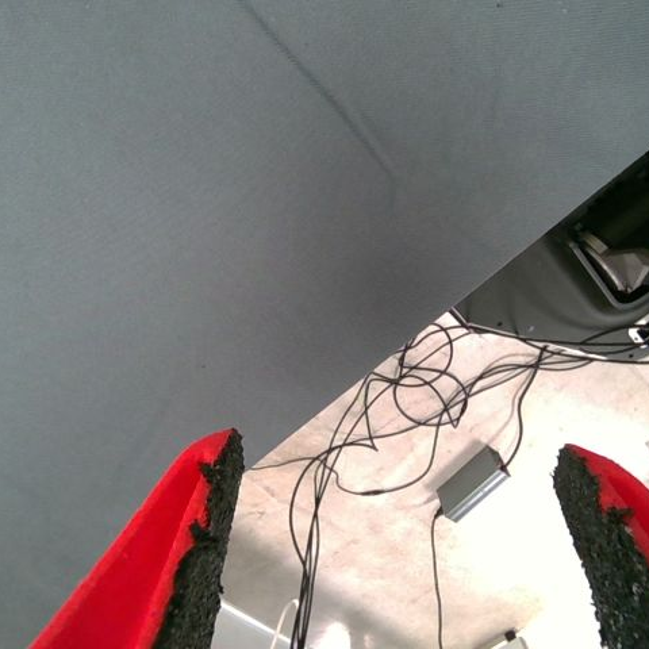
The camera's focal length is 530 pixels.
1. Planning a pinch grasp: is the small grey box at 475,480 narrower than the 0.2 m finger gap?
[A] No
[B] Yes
[B] Yes
